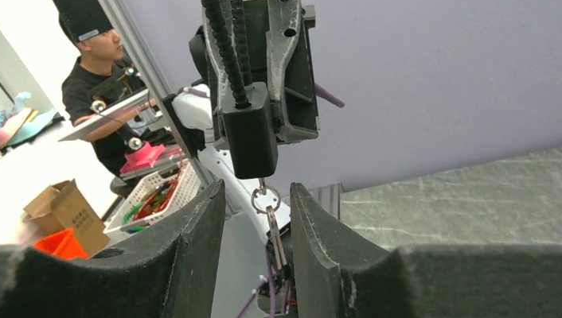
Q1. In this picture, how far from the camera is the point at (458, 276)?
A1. Around 3.2 cm

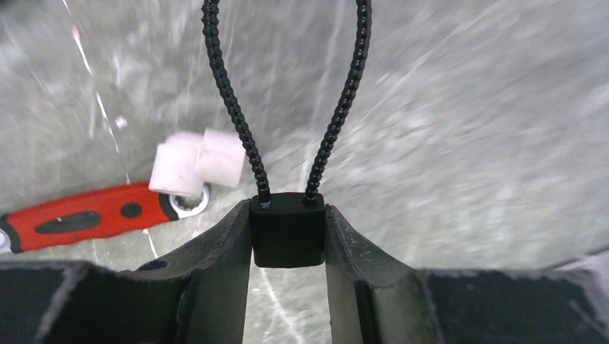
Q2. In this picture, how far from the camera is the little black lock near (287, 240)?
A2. Around 13.6 cm

